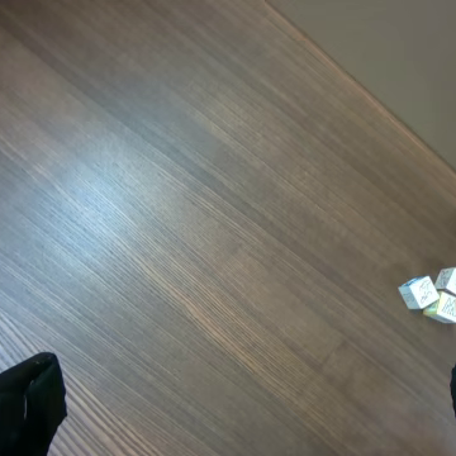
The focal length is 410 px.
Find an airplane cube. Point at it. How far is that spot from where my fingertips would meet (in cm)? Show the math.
Where the fingertips would meet: pixel (261, 374), depth ≈ 9.5 cm
Airplane cube: pixel (418, 290), depth ≈ 49.1 cm
Ahead = object depth - fingertip depth = 49.1 - 9.5 = 39.6 cm
Right of the fingertips ≈ 18.3 cm
Down from the fingertips ≈ 4.0 cm
Distance = √(ahead² + right² + down²) = √(39.6² + 18.3² + 4.0²) = 43.8 cm
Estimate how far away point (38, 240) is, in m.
0.443
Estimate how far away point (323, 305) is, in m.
0.491
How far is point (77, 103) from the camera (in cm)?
48.5
